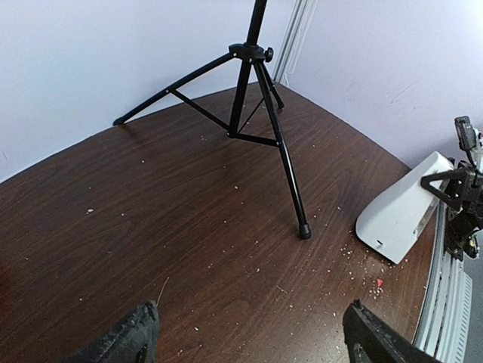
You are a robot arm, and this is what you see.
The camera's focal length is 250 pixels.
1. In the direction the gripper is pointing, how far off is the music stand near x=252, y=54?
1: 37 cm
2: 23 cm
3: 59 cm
1
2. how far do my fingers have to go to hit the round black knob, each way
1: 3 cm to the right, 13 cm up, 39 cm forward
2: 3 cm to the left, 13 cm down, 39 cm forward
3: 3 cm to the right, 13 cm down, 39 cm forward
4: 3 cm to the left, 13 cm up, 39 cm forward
1
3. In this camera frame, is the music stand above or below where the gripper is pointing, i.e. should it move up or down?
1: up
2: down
1
